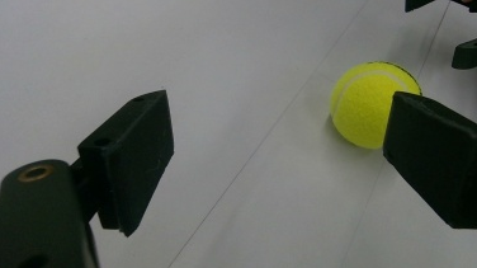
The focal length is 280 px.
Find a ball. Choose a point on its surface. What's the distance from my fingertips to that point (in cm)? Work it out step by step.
Where the fingertips would meet: at (273, 119), depth: about 10.8 cm
Ball: at (371, 104), depth: about 18.7 cm
Ahead = object depth - fingertip depth = 18.7 - 10.8 = 7.9 cm
Right of the fingertips: about 7.0 cm
Down from the fingertips: about -1.3 cm
Straight-line distance = sqrt(ahead^2 + right^2 + down^2) = sqrt(7.9^2 + 7.0^2 + (-1.3)^2) = 10.6 cm
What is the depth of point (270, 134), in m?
0.227
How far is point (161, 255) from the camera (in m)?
0.168
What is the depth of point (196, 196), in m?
0.191
